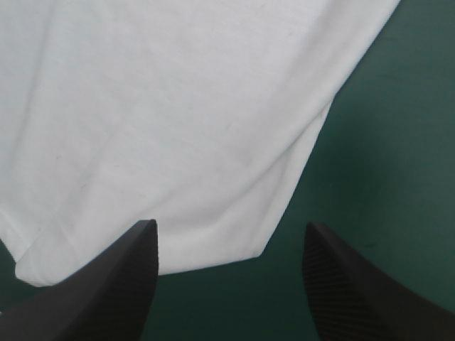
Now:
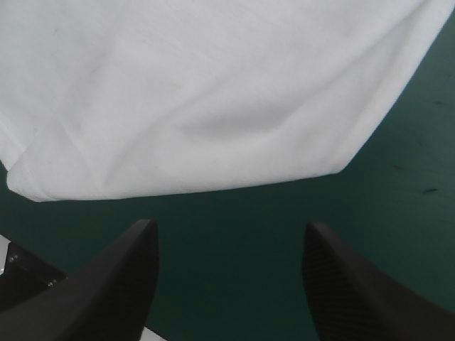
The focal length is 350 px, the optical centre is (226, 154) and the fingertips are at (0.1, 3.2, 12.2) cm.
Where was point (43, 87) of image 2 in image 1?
[46, 198]
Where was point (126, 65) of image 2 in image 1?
[107, 182]
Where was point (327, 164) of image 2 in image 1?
[248, 251]
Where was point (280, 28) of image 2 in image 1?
[207, 157]
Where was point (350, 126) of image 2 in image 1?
[260, 222]
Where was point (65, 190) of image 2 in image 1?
[59, 277]
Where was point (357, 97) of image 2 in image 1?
[261, 203]
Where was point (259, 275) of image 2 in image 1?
out of view
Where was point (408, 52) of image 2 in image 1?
[289, 174]
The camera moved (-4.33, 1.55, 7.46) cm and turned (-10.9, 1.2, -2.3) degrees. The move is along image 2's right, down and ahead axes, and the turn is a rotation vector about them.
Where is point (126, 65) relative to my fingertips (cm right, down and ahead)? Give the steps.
In image 1: (107, 182)
Lens distortion: small
With the camera's turn undone = (107, 182) rotated by (10.9, -1.2, 2.3) degrees = (99, 110)
Parallax in y = 110 − 65 = 45 px
Pixels from centre = 110 − 154 = -44 px
Depth = (focal length × move down − pixels from centre × move ahead) / parallax = (350 × 1.55 − (-44) × 7.46) / 45 = (542.5 − (-328.24)) / 45 = 870.74 / 45 = 19.3 cm
Right of the camera = (x − centre x) × depth / focal length = (126 − 226) × 19.3 / 350 = -5.5 cm
Down from the camera = (y − centre y) × depth / focal length = (65 − 154) × 19.3 / 350 = -4.9 cm
From the fingertips = (right, down, depth) − fingertips = (-5.5, -4.9, 19.3) − (0.1, 3.2, 12.2) = (-5.6, -8.1, 7.1) cm
Is that point where the fingertips would close? no
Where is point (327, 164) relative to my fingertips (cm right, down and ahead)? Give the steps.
In image 1: (248, 251)
Lens distortion: small
With the camera's turn undone = (248, 251) rotated by (10.9, -1.2, 2.3) degrees = (238, 183)
Parallax in x = 238 − 327 = -89 px
Pixels from centre = 238 − 226 = 12 px
Depth = (focal length × move right − pixels from centre × move ahead) / parallax = (350 × (-4.33) − 12 × 7.46) / (-89) = (-1515.5 − 89.52) / (-89) = -1605.02 / (-89) = 18.0 cm
Right of the camera = (x − centre x) × depth / focal length = (327 − 226) × 18.0 / 350 = 5.2 cm
Down from the camera = (y − centre y) × depth / focal length = (164 − 154) × 18.0 / 350 = 0.5 cm
From the fingertips = (right, down, depth) − fingertips = (5.2, 0.5, 18.0) − (0.1, 3.2, 12.2) = (5.1, -2.7, 5.8) cm
Is that point where the fingertips would close? no
